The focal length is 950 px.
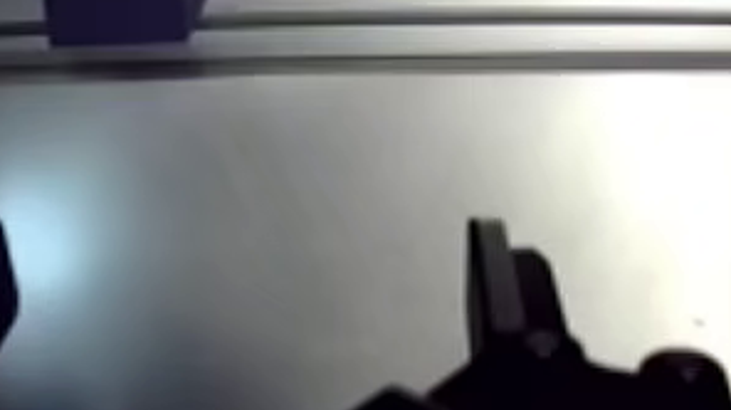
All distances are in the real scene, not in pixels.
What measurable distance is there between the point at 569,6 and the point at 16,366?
45.3 centimetres

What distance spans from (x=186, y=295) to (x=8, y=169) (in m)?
0.142

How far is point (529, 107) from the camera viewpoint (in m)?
0.552

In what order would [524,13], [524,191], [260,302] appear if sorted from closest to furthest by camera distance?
[524,13] → [524,191] → [260,302]

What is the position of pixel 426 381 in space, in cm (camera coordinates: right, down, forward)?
(4.1, 12.3, 65.1)

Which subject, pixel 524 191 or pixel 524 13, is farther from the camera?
pixel 524 191

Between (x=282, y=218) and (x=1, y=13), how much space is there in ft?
0.703

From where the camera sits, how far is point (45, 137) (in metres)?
0.558

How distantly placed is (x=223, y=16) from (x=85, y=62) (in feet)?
0.295

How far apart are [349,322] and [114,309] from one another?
6.23 inches

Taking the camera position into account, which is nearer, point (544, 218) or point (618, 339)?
point (544, 218)

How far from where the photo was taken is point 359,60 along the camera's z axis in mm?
546

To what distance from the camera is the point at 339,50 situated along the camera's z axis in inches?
21.45

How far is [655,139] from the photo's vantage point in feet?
1.845

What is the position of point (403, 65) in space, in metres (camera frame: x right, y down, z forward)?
(0.022, -0.080, 0.544)

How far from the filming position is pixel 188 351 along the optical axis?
2.097 feet

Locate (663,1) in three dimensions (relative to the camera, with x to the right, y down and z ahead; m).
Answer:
(0.175, -0.119, 0.530)

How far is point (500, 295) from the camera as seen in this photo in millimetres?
140

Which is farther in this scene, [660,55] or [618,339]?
[618,339]

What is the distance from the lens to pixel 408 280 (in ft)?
2.002

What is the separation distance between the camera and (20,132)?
55.7 centimetres

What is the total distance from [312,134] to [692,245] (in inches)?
10.24

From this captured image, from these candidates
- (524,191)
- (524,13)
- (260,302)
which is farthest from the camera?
(260,302)
